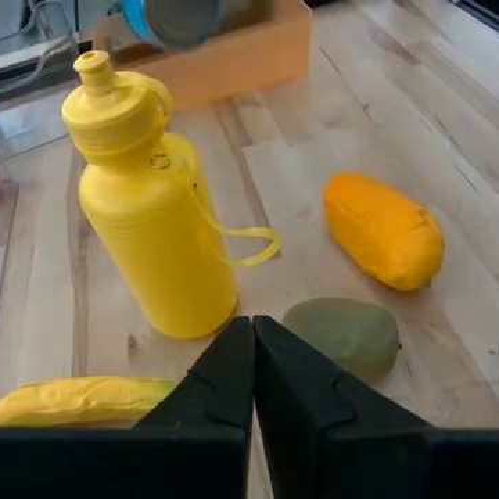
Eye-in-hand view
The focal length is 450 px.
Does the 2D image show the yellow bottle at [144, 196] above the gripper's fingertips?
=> Yes.
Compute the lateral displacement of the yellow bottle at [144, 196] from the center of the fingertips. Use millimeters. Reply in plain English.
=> I need to move sideways to line up with the yellow bottle at [144, 196], and the move is 45 millimeters left.
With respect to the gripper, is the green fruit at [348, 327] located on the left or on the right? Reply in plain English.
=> To grasp the green fruit at [348, 327], the jaws have to slide right.
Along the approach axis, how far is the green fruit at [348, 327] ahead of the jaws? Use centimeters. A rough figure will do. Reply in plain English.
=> The remaining forward travel before the fingers are even with the green fruit at [348, 327] is 13 centimeters.
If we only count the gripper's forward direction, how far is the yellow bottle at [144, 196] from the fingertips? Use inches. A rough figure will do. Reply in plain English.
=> Projected onto the approach axis, the distance from the fingertips to the yellow bottle at [144, 196] comes to 5 inches.
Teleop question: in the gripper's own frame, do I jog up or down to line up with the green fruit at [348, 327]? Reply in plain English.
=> In the end effector's frame, the vertical direction toward the green fruit at [348, 327] is down.
